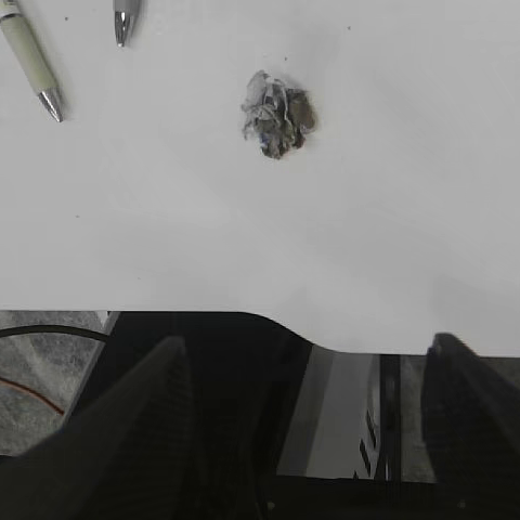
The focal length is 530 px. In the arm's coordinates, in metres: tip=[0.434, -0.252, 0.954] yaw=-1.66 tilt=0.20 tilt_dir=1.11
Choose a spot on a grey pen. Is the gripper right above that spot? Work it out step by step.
Grey pen: at (16, 29)
Where the gripper would land: (355, 179)
Offset right in the image ≈ -0.173 m
Offset up in the image ≈ 0.071 m
Image right, in the arm's axes = (cos(yaw), sin(yaw)) = (cos(-1.66), sin(-1.66)) = (-0.089, -0.996)
Image up, in the arm's axes = (-sin(yaw), cos(yaw)) = (0.996, -0.089)
Move = offset right × image right + offset up × image up = -0.173 × (-0.089, -0.996) + 0.071 × (0.996, -0.089) = (0.086, 0.166) m
New position = tip + move = (0.434, -0.252) + (0.086, 0.166) = (0.520, -0.086) m
Length of the move = √(0.086² + 0.166²) = 0.187 m
Lined up (within 0.02 m)? 0.187 ≥ 0.02, so no
